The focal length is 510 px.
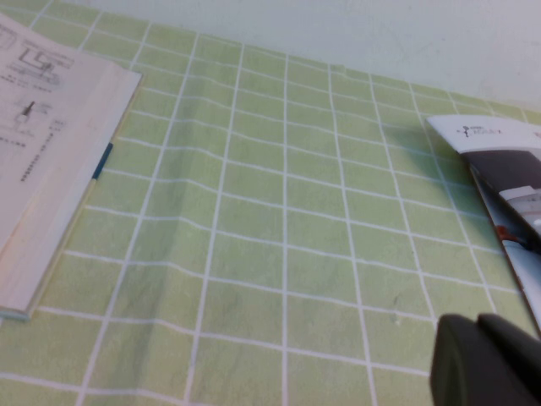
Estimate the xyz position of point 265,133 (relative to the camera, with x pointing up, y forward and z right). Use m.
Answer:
(0.071, 0.447, -0.004)

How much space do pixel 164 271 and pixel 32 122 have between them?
15.4 cm

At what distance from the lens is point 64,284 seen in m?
0.289

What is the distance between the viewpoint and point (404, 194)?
1.419 ft

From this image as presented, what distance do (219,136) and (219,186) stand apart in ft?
0.208

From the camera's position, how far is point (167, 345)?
0.278 metres

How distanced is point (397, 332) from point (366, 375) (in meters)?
0.042

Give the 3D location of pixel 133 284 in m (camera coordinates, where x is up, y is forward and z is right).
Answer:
(-0.041, 0.301, -0.079)

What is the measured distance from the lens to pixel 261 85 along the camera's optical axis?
506 mm

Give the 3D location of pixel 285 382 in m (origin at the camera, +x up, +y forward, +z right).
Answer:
(-0.092, 0.280, 0.009)

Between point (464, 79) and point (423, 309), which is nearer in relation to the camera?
point (423, 309)

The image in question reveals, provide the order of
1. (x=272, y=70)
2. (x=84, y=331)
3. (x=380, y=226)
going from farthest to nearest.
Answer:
(x=272, y=70)
(x=380, y=226)
(x=84, y=331)

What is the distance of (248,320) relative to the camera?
0.993 feet

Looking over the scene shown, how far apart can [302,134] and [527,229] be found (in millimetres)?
202

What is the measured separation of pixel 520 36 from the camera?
1.819 feet

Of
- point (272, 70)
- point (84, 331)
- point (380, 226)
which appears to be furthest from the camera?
point (272, 70)

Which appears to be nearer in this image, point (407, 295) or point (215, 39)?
point (407, 295)

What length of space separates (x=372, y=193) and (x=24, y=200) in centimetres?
25.8

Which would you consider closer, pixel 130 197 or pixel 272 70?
pixel 130 197

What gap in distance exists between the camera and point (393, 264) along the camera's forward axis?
0.369 meters

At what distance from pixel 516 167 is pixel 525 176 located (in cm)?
1.1

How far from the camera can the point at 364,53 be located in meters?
0.568

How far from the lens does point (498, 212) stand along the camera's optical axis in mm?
431
